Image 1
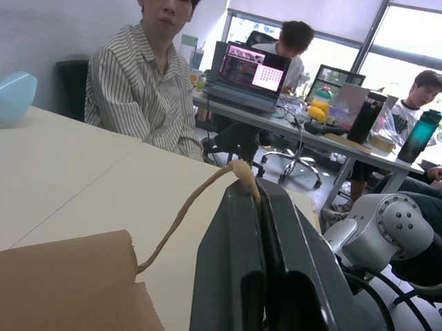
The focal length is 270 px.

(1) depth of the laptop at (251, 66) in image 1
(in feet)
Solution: The camera is 4.4 ft from the laptop at (251, 66) in image 1.
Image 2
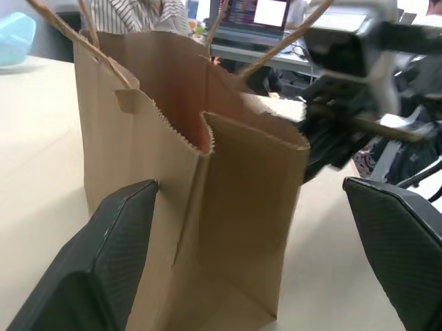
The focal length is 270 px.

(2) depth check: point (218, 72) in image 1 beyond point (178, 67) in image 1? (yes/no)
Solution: Yes.
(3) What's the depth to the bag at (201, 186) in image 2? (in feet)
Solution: Roughly 0.3 ft from the viewpoint.
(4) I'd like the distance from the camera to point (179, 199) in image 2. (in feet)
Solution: 0.3 ft or so.
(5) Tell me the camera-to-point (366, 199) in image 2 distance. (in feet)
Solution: It's 0.3 ft away.
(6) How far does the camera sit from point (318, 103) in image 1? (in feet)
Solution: I'd estimate 4.4 ft.
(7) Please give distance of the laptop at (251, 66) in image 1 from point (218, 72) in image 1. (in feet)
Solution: They're about 0.6 ft apart.
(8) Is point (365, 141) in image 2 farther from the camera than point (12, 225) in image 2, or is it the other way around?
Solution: Probably point (12, 225) in image 2.
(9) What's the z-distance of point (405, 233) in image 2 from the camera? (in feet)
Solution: Somewhere near 0.2 ft.
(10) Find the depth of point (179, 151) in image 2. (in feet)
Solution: Roughly 0.3 ft from the viewpoint.
